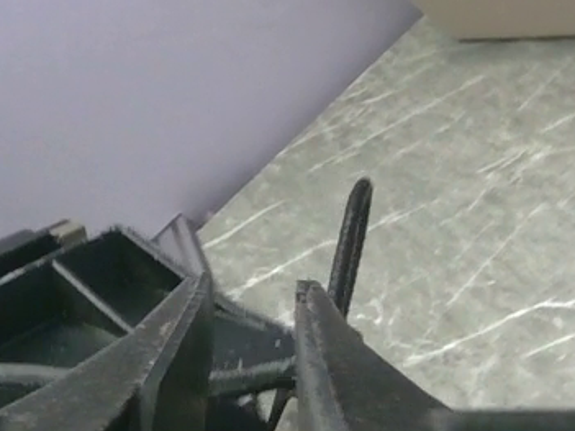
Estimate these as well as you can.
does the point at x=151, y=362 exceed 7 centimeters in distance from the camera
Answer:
Yes.
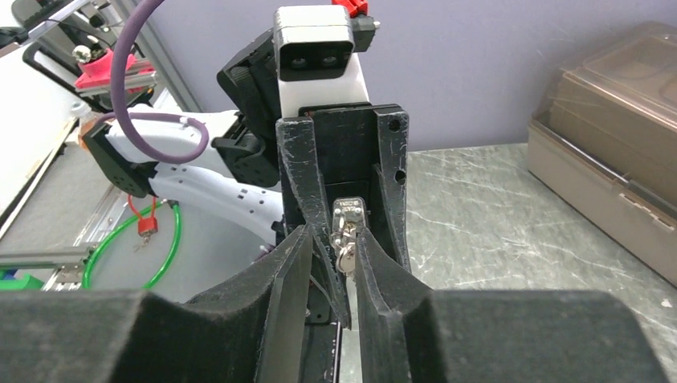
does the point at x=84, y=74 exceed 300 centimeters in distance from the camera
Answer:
No.
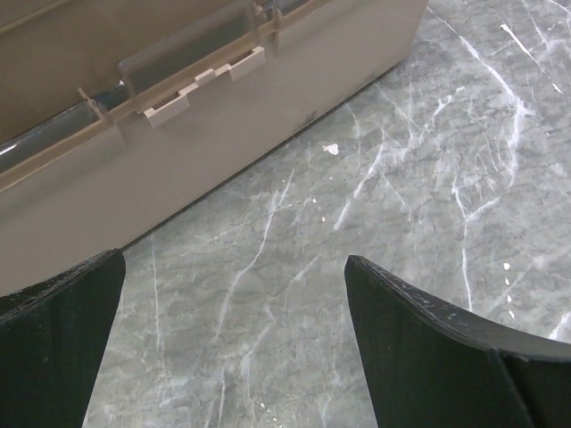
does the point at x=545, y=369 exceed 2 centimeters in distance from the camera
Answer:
Yes.
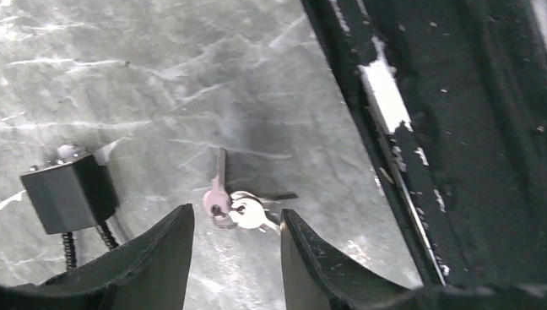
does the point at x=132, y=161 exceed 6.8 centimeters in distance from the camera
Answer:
Yes.
